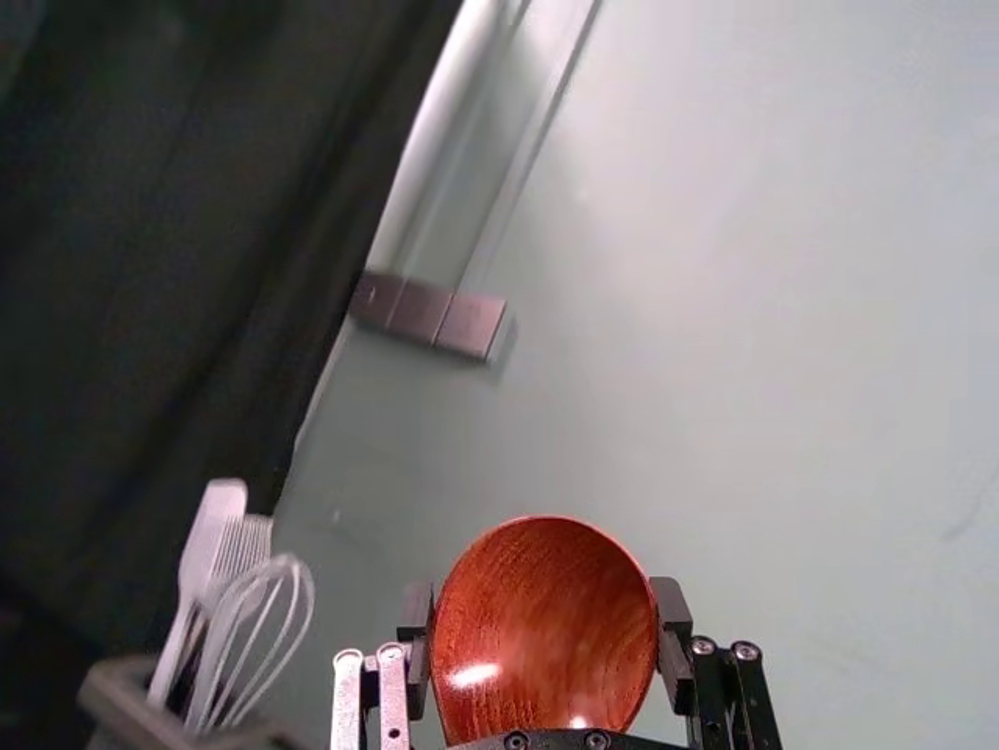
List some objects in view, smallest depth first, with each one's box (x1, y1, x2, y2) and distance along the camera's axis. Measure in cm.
gray utensil holder: [78, 655, 312, 750], 28.4 cm
white fork: [186, 516, 273, 728], 31.7 cm
white fork: [180, 514, 273, 667], 31.9 cm
white spatula: [147, 480, 247, 708], 32.8 cm
black curtain: [0, 0, 459, 652], 79.9 cm
brown rectangular block: [434, 294, 507, 359], 88.4 cm
brown rectangular block: [387, 281, 453, 344], 91.7 cm
brown rectangular block: [348, 272, 404, 328], 94.9 cm

